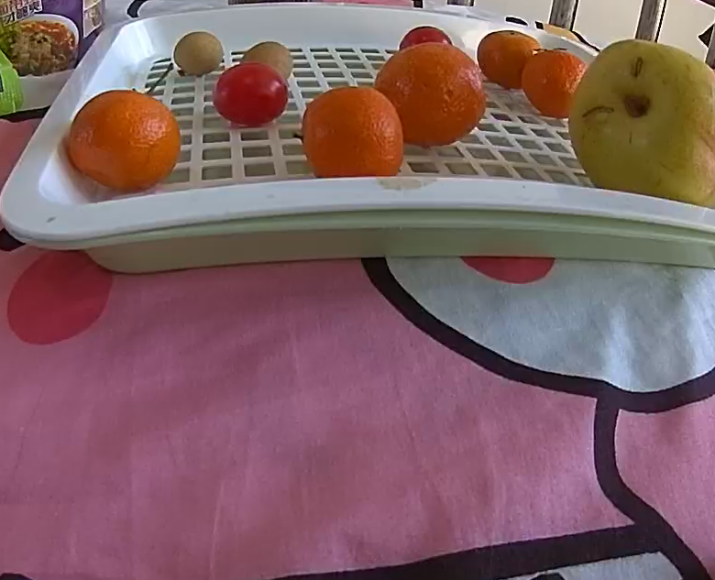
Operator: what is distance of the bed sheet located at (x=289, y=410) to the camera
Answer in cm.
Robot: Approx. 13.8 cm.
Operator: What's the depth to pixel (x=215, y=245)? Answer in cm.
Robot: Approx. 16.4 cm.
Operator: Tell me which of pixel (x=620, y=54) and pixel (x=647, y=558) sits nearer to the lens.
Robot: Pixel (x=647, y=558).
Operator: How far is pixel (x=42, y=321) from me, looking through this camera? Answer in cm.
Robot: Approx. 15.3 cm.
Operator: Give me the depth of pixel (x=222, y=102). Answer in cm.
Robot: Approx. 22.2 cm.
